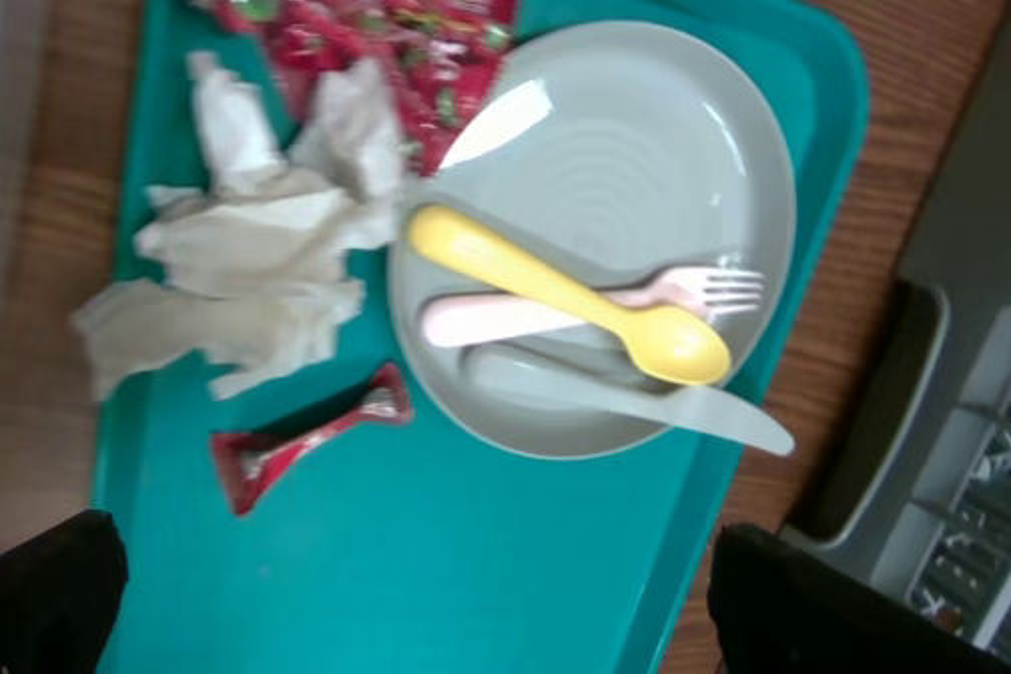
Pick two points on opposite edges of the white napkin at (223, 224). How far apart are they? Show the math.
Actual size ≈ 8.4 cm
Edge pixels: (148, 191), (362, 286)
Size in pixels = sqrt((362 - 148)^2 + (286 - 191)^2) = 234 px
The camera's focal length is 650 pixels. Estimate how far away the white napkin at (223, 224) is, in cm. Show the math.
Distance from the camera = focal length * actual size / size in pixels = 650 * 8.4 / 234 = 23.3 cm
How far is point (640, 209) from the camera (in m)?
0.286
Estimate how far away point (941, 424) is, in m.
0.315
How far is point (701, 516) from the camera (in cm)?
34.8
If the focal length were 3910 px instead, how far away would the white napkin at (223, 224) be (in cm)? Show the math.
Distance from the camera = focal length * actual size / size in pixels = 3910 * 8.4 / 234 = 140.4 cm
